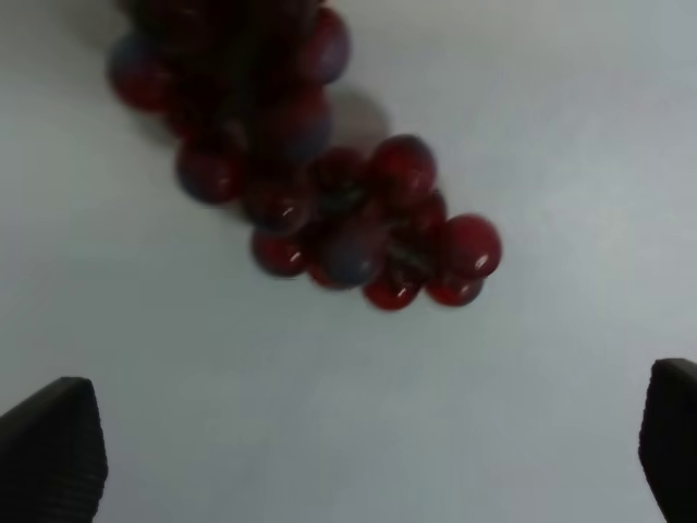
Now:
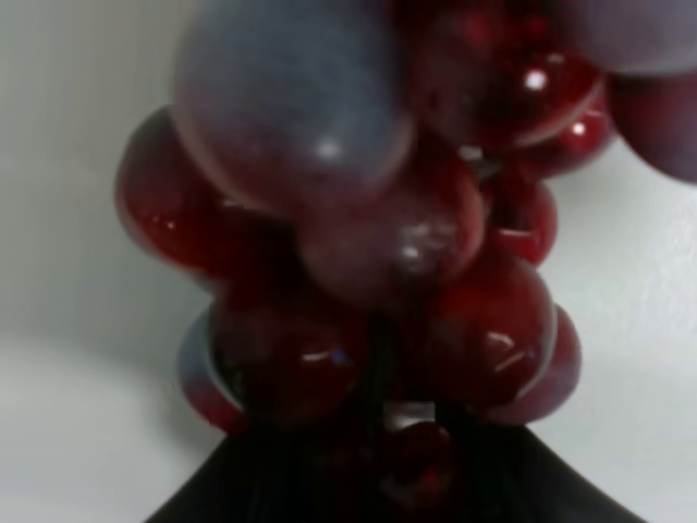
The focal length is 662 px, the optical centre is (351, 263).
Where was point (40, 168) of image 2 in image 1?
[33, 27]
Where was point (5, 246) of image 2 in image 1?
[8, 85]
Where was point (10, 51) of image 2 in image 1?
out of view
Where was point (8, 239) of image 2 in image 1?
[10, 79]
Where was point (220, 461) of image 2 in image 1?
on the gripper
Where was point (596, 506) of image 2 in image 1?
on the gripper
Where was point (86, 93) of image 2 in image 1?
out of view
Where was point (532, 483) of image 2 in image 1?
on the gripper
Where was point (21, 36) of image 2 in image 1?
out of view
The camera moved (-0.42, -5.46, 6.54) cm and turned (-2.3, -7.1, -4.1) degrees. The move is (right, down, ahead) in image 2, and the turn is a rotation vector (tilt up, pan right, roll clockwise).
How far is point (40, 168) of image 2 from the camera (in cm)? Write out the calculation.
Same point in image 1: (33, 27)
Lens distortion: small
Corrected for the turn = (33, 27) rotated by (2.3, 7.1, 4.1) degrees = (142, -10)
Shift in y = -10 - 168 = -178 px
Pixels from centre = -10 - 263 = -273 px
Depth = (focal length * move down - pixels from centre * move ahead) / shift = (662 * (-5.46) - (-273) * 6.54) / (-178) = (-3614.52 - (-1785.42)) / (-178) = -1829.1 / (-178) = 10.3 cm
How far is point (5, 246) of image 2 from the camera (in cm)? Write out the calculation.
Same point in image 1: (8, 85)
Lens distortion: small
Corrected for the turn = (8, 85) rotated by (2.3, 7.1, 4.1) degrees = (116, 46)
Shift in y = 46 - 246 = -200 px
Pixels from centre = 46 - 263 = -217 px
Depth = (focal length * move down - pixels from centre * move ahead) / shift = (662 * (-5.46) - (-217) * 6.54) / (-200) = (-3614.52 - (-1419.18)) / (-200) = -2195.34 / (-200) = 11.0 cm
